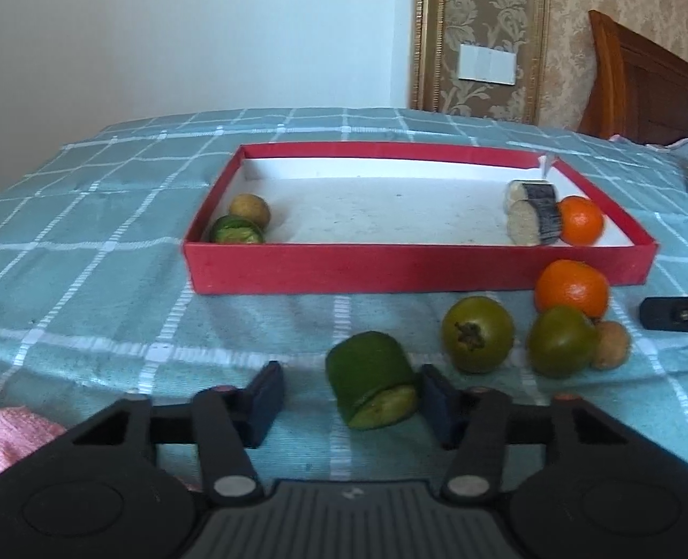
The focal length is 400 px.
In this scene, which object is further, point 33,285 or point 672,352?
point 33,285

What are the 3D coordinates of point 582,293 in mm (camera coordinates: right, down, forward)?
(120, 7, 176)

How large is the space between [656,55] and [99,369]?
1647mm

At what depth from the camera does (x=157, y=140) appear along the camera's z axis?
0.503 meters

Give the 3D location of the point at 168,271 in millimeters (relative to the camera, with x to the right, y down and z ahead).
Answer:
(-112, -5, 237)

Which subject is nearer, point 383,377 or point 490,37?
point 383,377

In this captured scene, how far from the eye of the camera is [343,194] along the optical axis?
329 mm

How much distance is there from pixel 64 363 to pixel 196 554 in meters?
0.173

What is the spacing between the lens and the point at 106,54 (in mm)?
669

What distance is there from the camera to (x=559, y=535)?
0.044 m

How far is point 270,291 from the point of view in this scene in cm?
21.6

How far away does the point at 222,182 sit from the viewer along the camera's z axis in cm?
28.2

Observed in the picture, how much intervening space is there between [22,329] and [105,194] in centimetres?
20.1

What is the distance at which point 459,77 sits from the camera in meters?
0.839

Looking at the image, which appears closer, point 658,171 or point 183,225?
point 183,225

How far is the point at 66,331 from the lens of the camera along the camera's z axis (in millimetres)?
185

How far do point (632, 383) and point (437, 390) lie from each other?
128 millimetres

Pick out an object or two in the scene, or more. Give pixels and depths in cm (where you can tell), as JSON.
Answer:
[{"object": "red tray", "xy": [417, 265], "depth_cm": 20.8}, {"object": "counter", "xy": [96, 279], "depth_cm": 22.8}, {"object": "small tan round fruit", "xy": [251, 210]}]
